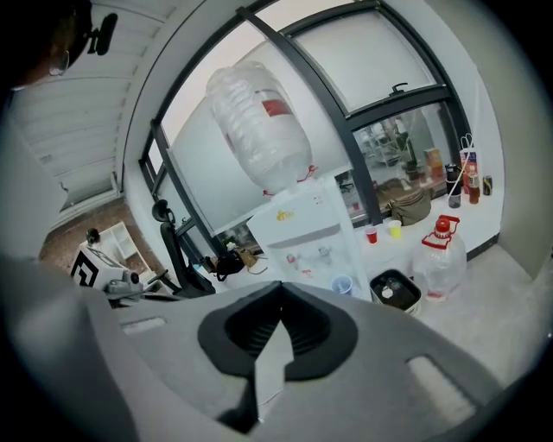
- estimated 3D distance, the point at (289, 179) to the point at (298, 216): 120 millimeters
- the point at (305, 194) ↔ the point at (203, 170) distance: 1309 millimeters
- estimated depth of the point at (203, 170): 1208 millimeters
